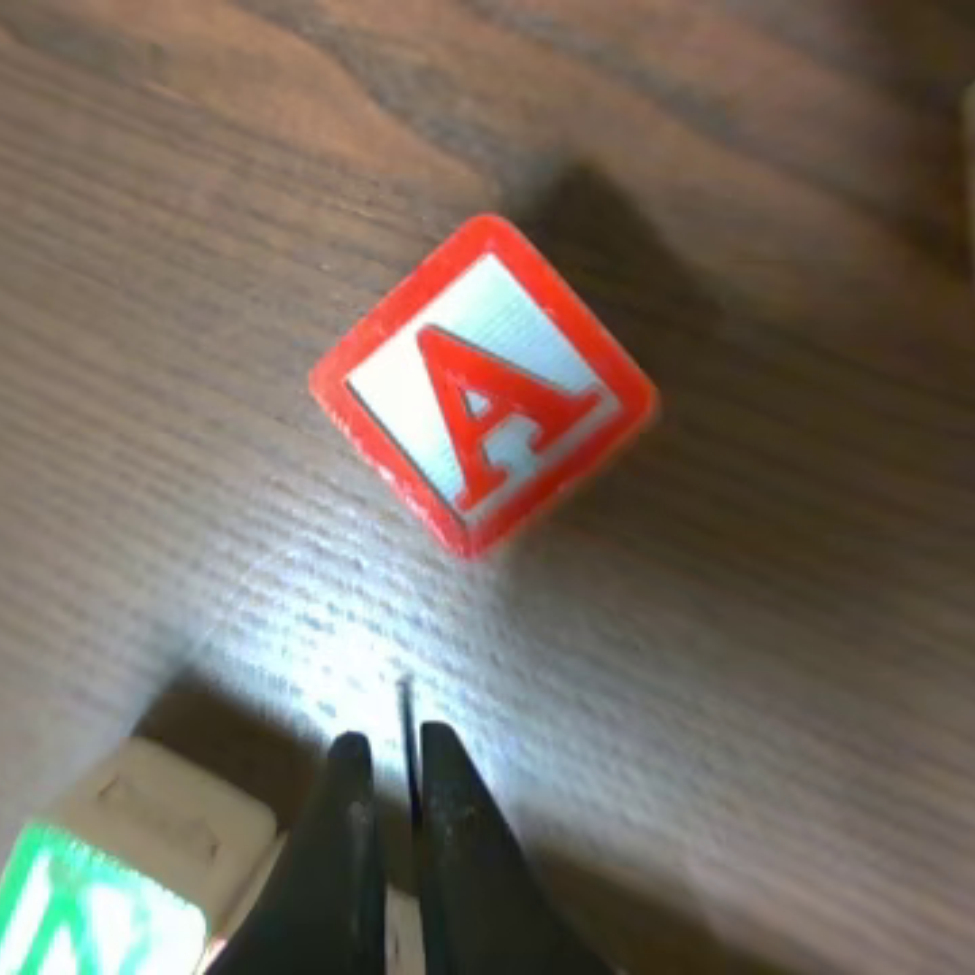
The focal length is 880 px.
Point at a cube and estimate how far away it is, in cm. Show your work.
Pixel: (483, 391)
Endpoints: (394, 290), (568, 486)
Apparent size = √((568 − 394)² + (486 − 290)²) = 262 px
Actual size ≈ 3.0 cm
Distance from the camera = focal length × actual size / apparent size = 880 × 3.0 / 262 = 10.1 cm
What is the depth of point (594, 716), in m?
0.13
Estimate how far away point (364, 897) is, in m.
0.06
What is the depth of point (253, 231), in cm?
13.6
